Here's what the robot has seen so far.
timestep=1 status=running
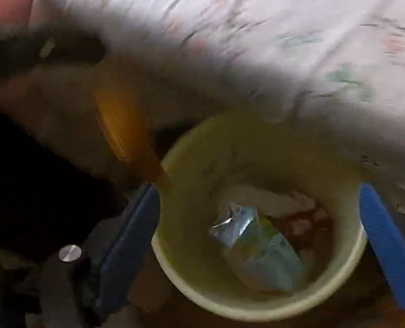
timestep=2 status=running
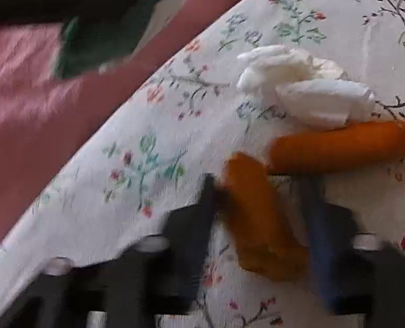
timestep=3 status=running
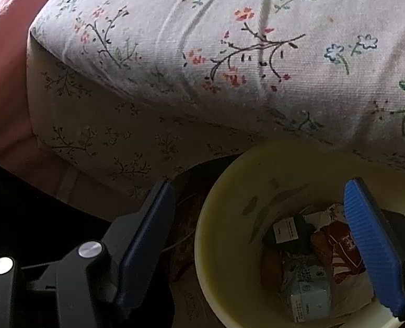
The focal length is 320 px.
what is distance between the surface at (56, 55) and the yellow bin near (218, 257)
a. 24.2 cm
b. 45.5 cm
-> a. 24.2 cm
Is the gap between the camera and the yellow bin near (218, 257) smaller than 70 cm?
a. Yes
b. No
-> a. Yes
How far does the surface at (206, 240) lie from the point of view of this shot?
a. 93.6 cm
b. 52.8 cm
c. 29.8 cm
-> c. 29.8 cm
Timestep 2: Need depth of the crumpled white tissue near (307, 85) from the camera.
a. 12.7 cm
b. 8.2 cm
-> a. 12.7 cm
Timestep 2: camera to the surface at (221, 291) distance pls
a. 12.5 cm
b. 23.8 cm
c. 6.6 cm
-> a. 12.5 cm
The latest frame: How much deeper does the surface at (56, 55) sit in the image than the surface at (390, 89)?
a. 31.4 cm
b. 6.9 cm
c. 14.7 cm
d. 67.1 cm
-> c. 14.7 cm
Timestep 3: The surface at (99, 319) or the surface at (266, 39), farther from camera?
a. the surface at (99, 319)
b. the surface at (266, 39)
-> b. the surface at (266, 39)
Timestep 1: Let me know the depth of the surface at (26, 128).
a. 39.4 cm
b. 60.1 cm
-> a. 39.4 cm
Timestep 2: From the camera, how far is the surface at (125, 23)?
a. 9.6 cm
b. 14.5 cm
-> a. 9.6 cm
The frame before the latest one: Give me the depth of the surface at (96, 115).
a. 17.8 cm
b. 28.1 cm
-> a. 17.8 cm
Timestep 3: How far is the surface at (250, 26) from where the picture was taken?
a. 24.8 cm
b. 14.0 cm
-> b. 14.0 cm
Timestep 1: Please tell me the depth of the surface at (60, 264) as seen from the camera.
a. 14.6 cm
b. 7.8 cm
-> b. 7.8 cm
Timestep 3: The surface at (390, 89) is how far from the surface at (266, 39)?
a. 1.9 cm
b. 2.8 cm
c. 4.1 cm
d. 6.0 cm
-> d. 6.0 cm
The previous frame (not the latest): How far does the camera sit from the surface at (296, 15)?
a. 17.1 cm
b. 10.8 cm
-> a. 17.1 cm
